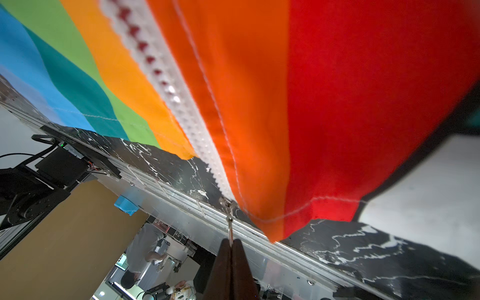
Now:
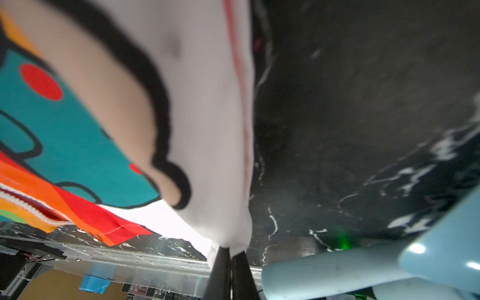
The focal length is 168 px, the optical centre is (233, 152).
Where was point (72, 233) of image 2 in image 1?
[150, 161]
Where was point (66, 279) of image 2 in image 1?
[102, 193]
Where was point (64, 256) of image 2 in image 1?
[120, 176]
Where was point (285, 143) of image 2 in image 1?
moved
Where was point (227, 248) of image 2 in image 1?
moved
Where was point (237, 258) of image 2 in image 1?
on the gripper
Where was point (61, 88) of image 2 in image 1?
out of view
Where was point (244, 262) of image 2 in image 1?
on the gripper
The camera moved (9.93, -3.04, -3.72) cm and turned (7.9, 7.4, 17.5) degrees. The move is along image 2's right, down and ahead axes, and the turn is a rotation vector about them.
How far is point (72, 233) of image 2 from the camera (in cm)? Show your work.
Same point in image 1: (150, 161)
Lens distortion: small
With the camera's turn undone = (150, 161) rotated by (-7.9, -7.4, -17.5) degrees = (130, 217)
Disparity in x = 130 - 72 = 58 px
Pixels from centre = 130 - 233 = -103 px
Depth = (focal length * move right - pixels from centre * move ahead) / disparity = (168 * 9.93 - (-103) * (-3.72)) / 58 = (1668.24 - 383.16) / 58 = 1285.08 / 58 = 22.2 cm
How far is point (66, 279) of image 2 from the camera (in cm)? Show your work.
Same point in image 1: (102, 193)
Lens distortion: small, but non-square pixels can throw off triangulation
Depth ~ 82.2 cm
